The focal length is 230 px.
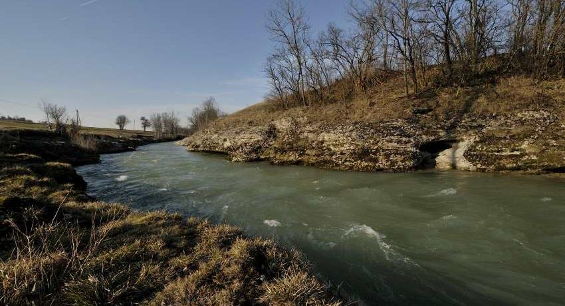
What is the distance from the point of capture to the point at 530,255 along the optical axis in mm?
5043

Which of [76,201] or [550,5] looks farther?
[550,5]

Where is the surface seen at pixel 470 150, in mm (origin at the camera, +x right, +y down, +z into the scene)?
(10490, -167, 12750)

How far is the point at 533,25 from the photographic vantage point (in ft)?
54.2

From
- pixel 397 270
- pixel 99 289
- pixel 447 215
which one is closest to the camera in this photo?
pixel 99 289

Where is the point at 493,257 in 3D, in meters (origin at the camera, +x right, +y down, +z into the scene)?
(4.71, 2.32, 5.11)

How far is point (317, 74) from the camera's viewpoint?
30.6 meters

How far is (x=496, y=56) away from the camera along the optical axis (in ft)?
67.0

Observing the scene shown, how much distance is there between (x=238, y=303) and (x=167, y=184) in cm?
1150

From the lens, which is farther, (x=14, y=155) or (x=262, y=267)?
(x=14, y=155)

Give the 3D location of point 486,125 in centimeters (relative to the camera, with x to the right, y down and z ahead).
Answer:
(1182, -160, 1329)

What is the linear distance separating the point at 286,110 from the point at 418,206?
2089cm

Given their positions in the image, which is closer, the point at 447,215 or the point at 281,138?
the point at 447,215

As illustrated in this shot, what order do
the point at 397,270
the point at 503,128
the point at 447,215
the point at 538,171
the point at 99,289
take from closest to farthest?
the point at 99,289
the point at 397,270
the point at 447,215
the point at 538,171
the point at 503,128

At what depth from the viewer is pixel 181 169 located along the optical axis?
1805 cm

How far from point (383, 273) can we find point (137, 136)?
78.5 meters

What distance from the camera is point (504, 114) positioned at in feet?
44.0

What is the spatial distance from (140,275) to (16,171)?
11113mm

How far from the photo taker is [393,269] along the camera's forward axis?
493 cm

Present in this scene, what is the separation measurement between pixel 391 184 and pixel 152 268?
1032cm

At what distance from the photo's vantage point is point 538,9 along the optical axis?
1592 cm

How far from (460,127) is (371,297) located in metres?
14.1

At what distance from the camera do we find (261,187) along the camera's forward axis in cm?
1189
